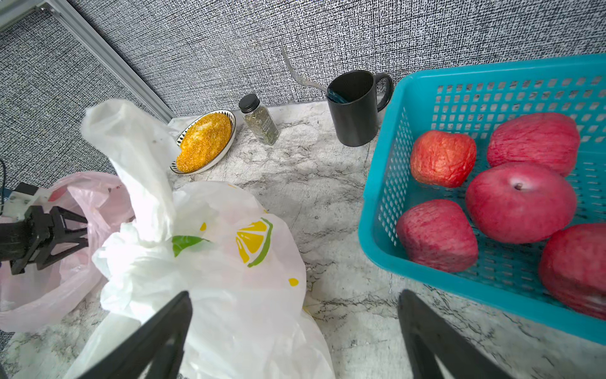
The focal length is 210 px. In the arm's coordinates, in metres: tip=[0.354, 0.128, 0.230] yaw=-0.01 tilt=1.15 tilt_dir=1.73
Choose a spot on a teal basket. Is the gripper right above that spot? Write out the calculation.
Teal basket: at (377, 209)
Where the gripper would land: (359, 340)
Gap right in the image ≈ 0.049 m
Gap up in the image ≈ 0.100 m
Image right, in the arm's axes = (cos(yaw), sin(yaw)) = (cos(-0.01), sin(-0.01)) = (1.000, -0.010)
Image up, in the arm's axes = (-sin(yaw), cos(yaw)) = (0.010, 1.000)
Move = gap right × image right + gap up × image up = 0.049 × (1.000, -0.010) + 0.100 × (0.010, 1.000) = (0.050, 0.100) m
Goal = tip + move = (0.354, 0.128) + (0.050, 0.100) = (0.404, 0.228) m
Distance to move = √(0.050² + 0.100²) = 0.112 m
Lined up (within 0.02 m)? 0.112 ≥ 0.02, so no
